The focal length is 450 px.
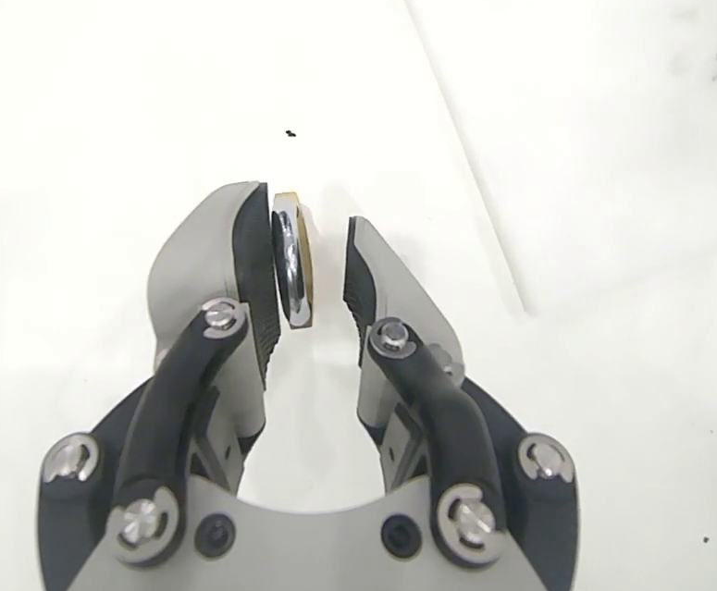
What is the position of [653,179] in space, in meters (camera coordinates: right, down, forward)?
(0.120, -0.047, 0.182)

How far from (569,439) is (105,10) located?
260 millimetres

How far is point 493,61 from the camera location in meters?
0.172

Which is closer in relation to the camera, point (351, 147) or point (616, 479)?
point (351, 147)

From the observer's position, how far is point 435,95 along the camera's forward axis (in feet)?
0.565

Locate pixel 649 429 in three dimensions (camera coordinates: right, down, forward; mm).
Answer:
(119, 54, 195)

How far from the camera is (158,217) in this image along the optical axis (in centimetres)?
17.0

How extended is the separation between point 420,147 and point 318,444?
0.414 feet

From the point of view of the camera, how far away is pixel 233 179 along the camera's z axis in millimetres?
171

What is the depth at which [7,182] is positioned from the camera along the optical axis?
0.164 metres

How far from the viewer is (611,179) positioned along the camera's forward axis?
181mm

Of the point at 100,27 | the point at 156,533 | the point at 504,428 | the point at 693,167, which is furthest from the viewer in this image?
the point at 693,167

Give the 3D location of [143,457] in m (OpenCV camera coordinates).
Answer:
(-0.034, 0.026, 0.070)

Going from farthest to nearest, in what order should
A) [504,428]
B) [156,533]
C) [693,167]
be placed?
[693,167] → [504,428] → [156,533]

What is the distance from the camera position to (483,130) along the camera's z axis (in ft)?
0.574

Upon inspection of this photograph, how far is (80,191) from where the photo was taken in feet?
0.547

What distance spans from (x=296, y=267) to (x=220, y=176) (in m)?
0.078

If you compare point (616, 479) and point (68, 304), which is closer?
point (68, 304)

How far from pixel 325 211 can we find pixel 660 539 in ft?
0.644

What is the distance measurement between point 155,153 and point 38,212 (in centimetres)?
5.5

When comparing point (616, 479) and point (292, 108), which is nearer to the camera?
point (292, 108)

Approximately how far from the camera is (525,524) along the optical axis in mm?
78

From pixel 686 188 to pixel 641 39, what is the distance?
0.211 feet
